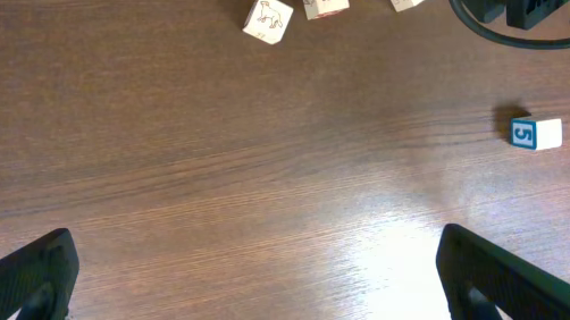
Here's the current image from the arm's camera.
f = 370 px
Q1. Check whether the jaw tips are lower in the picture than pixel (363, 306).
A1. No.

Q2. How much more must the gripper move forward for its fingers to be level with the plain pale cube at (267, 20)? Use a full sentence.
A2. Looking down the gripper's axis, the fingertips are behind the plain pale cube at (267, 20) by 236 mm.

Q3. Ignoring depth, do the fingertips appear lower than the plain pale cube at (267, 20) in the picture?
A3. Yes.

